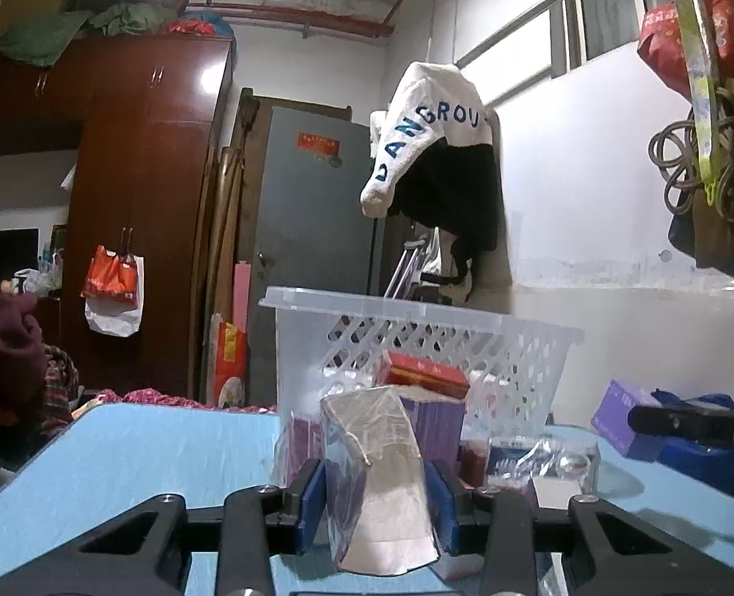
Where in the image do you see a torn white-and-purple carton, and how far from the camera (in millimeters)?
(381, 482), 128 millimeters

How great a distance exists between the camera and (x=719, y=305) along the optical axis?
2.164 ft

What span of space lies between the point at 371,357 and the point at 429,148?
116.6cm

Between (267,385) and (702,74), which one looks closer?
(702,74)

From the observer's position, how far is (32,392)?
70.3cm

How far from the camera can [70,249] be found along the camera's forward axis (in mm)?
2074

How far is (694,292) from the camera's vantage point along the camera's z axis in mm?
725

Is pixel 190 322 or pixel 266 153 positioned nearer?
pixel 190 322

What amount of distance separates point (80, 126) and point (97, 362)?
4.629ft

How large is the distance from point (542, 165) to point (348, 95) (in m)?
2.15

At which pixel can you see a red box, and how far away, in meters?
(423, 372), 0.273 meters

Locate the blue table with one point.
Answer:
(149, 458)

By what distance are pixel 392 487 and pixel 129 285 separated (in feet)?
7.74

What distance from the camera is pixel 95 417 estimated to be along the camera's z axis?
0.34m

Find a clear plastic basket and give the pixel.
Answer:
[423, 333]

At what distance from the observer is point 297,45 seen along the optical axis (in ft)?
9.64

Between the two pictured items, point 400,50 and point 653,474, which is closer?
point 653,474

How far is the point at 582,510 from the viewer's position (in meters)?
0.09

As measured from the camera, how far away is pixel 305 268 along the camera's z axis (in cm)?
280.7

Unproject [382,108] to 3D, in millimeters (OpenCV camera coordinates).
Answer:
(102, -1337, 2921)

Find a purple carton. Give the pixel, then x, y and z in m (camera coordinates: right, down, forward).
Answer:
[435, 423], at (0.037, 0.066, 0.229)

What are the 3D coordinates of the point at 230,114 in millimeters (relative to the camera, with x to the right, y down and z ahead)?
(-936, -1299, 2815)
